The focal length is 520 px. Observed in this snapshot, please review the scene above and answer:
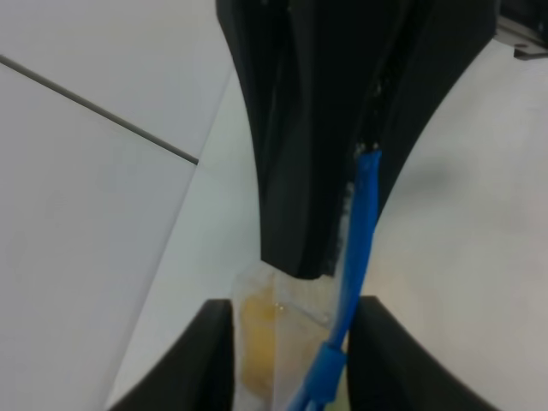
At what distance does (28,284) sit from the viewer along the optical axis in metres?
0.488

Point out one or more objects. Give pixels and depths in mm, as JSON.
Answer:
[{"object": "blue strip", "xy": [360, 223], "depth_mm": 133}]

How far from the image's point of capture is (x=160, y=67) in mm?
592

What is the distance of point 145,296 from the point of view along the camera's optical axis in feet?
1.840

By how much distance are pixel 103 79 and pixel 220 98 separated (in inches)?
5.68

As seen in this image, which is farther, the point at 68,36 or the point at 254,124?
the point at 68,36

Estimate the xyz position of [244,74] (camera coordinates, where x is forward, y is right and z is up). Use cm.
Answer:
(14.1, -0.8, 3.4)

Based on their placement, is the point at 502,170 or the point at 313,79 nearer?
the point at 313,79

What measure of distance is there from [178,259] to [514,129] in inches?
13.99

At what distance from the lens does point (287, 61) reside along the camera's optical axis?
0.136m

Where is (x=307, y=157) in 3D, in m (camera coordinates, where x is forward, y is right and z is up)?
(0.130, 0.009, 0.011)

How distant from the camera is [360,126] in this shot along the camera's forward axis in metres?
0.127

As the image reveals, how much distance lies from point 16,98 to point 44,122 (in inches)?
1.24

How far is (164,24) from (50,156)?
207 mm

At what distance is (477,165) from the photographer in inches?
11.90

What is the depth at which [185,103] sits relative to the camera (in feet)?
1.987

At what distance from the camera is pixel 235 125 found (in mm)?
581

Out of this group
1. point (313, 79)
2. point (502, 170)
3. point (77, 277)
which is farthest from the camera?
point (77, 277)
